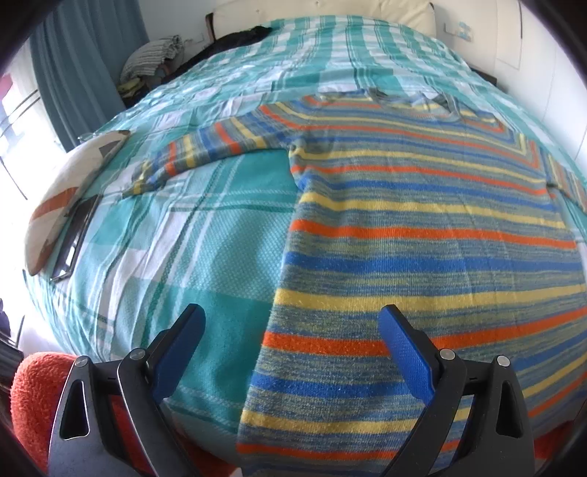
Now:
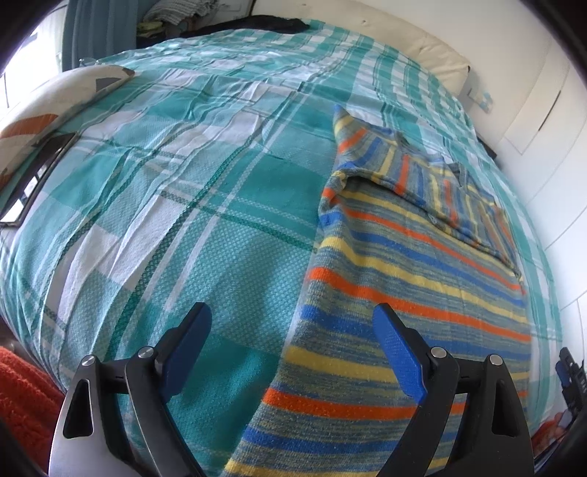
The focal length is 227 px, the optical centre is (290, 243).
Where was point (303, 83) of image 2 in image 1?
[274, 82]
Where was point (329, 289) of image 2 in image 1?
[307, 235]
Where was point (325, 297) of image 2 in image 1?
[303, 243]
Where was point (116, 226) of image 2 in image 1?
[143, 243]
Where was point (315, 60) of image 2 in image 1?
[288, 57]
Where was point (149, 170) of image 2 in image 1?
[160, 197]
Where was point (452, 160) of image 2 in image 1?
[437, 94]
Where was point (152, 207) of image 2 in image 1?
[166, 222]
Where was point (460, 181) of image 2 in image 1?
[451, 110]
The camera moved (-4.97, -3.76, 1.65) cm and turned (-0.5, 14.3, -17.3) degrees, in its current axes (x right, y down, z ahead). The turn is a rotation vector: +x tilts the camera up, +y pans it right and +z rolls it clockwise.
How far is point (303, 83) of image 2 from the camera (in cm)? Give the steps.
Same point in image 1: (274, 82)
Lens distortion: too large to triangulate
Estimated depth ≈ 36.0 cm
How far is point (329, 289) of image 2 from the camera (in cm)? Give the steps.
Same point in image 1: (307, 235)
Lens distortion: small
Without the rotation = (307, 235) rotated by (0.5, -14.3, 17.3) degrees = (253, 230)
Shift in x = 253 - 329 = -76 px
Pixels from centre = 253 - 290 = -37 px
Depth = (focal length * move right - pixels from centre * move ahead) / shift = (227 * (-4.97) - (-37) * 1.65) / (-76) = (-1128.19 - (-61.05)) / (-76) = -1067.14 / (-76) = 14.0 cm
